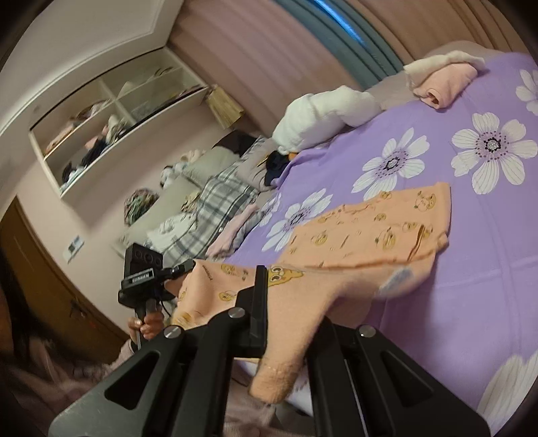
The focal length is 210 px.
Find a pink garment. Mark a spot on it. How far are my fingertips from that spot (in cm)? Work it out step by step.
Where the fingertips would meet: pixel (271, 276), depth ≈ 12.9 cm
Pink garment: pixel (221, 244), depth ≈ 79.2 cm
Forward = object depth − fingertip depth = 79.2 − 12.9 = 66.3 cm
Right of the fingertips ≈ -19.1 cm
Down from the fingertips ≈ 6.1 cm
Total distance = √(forward² + right² + down²) = √(66.3² + (-19.1)² + 6.1²) = 69.3 cm
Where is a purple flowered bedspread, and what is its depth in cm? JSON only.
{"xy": [396, 157], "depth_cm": 43.2}
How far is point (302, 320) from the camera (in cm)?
8.0
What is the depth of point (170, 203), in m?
1.27
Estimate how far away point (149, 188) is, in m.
1.44
